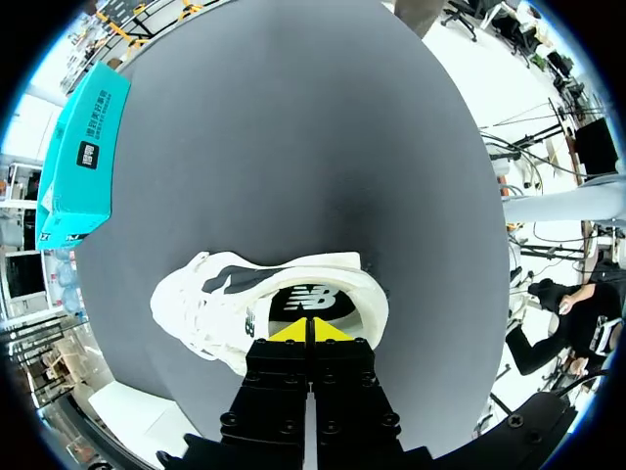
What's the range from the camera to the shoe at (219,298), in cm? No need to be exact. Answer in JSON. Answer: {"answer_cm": 17}
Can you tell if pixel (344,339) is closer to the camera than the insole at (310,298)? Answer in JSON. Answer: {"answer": true}
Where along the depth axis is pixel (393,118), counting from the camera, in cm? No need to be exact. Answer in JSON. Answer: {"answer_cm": 23}
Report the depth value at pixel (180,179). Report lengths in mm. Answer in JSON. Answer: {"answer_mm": 253}
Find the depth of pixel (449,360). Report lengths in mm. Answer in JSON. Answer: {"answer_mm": 237}
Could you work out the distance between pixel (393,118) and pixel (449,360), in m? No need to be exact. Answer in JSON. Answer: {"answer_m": 0.38}
